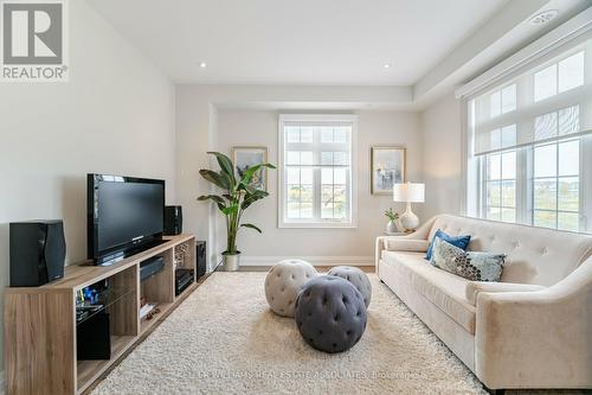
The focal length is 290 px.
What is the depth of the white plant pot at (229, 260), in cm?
419.9
